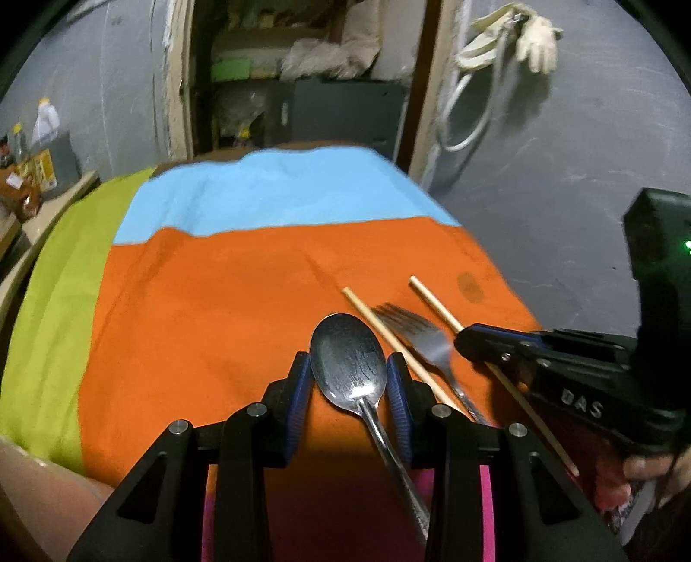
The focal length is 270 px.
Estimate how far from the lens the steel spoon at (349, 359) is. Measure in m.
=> The steel spoon at (349, 359) sits about 0.119 m away.
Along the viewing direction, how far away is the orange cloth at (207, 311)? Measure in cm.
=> 15.0 cm from the camera.
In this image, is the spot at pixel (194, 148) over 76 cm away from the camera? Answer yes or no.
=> No.
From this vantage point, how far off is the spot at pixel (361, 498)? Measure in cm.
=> It's 9.4 cm away.
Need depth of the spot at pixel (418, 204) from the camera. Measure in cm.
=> The depth is 26.9 cm.
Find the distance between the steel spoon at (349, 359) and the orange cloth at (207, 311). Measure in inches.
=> I'd say 3.8 in.
